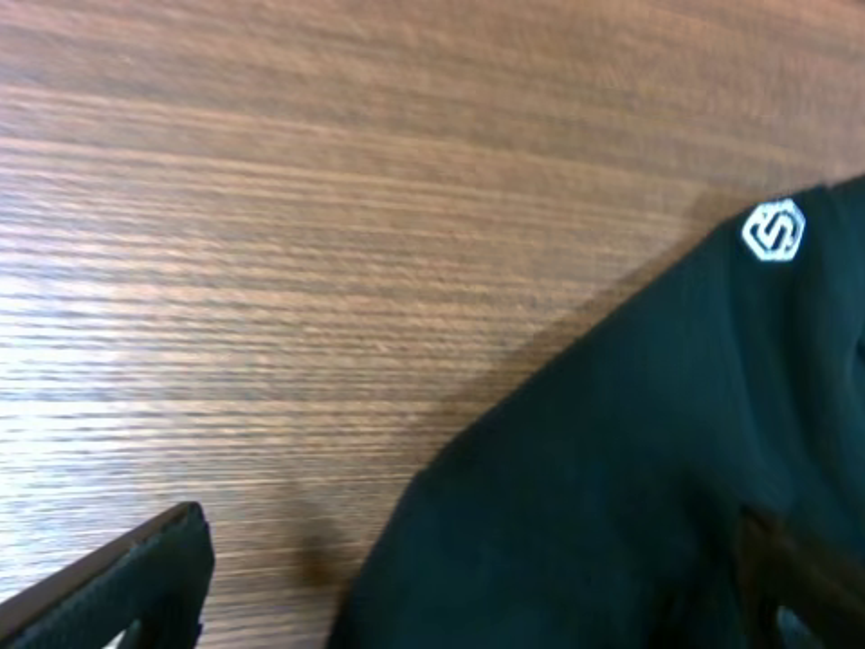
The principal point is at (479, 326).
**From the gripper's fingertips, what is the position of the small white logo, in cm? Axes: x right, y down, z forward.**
(9.6, -6.6, 9.1)

